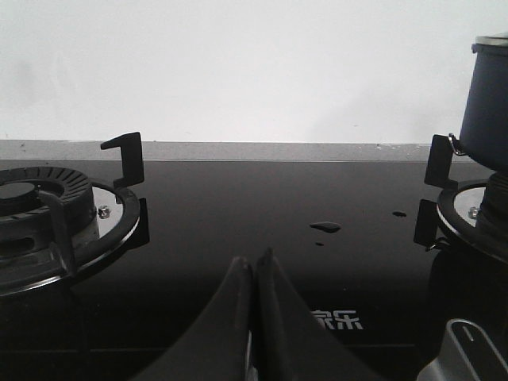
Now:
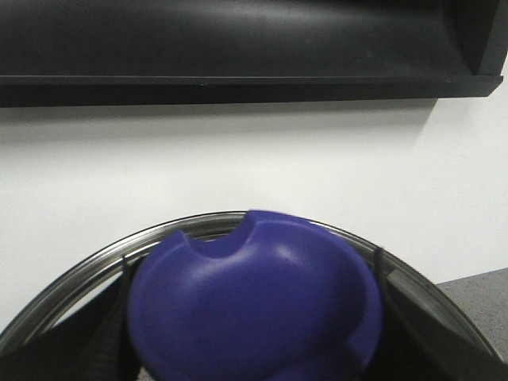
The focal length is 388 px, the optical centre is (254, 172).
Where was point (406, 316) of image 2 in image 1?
on the gripper
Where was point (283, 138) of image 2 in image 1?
out of view
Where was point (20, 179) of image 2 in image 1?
out of view
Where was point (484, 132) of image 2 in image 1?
out of view
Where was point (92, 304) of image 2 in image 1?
on the gripper
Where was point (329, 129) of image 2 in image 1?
out of view
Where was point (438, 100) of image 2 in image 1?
out of view
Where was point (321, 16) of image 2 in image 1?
out of view
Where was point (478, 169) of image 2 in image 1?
out of view
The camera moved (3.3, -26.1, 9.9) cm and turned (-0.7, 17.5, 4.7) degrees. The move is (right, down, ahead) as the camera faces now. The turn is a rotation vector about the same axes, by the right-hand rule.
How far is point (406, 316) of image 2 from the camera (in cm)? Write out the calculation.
Same point in image 1: it moves with the camera, so can't triangulate
Depth by eye: about 7.8 cm
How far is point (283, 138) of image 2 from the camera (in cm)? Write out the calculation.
Same point in image 1: out of view, so can't triangulate
Depth by eye: about 43.1 cm
